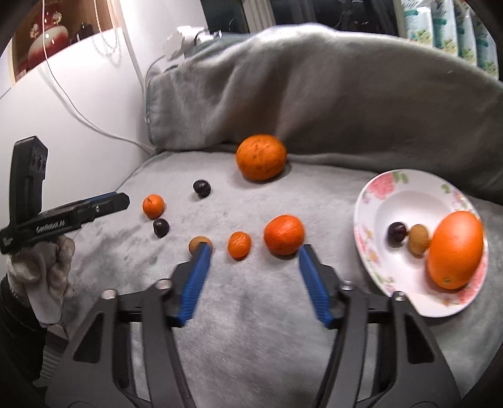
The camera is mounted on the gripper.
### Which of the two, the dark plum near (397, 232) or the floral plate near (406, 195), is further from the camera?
the floral plate

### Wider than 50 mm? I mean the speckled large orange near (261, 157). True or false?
true

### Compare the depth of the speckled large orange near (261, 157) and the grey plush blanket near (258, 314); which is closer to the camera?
the grey plush blanket

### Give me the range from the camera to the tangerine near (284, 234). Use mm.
170 mm

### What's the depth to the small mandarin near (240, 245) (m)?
0.19 m

